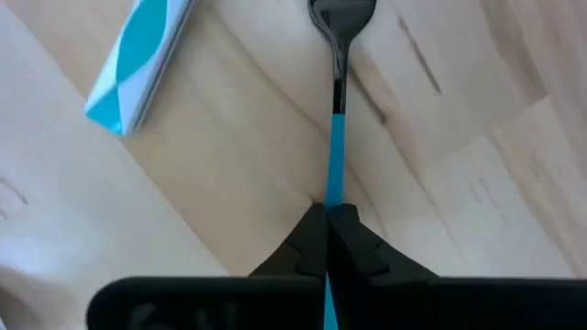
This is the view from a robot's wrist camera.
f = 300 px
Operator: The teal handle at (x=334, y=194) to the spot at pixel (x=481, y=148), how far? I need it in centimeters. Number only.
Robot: 4.8
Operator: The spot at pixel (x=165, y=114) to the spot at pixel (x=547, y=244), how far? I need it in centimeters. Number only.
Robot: 13.5
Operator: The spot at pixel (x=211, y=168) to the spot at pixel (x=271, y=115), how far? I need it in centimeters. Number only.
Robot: 2.5
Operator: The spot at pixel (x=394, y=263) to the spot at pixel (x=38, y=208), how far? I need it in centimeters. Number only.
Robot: 11.2
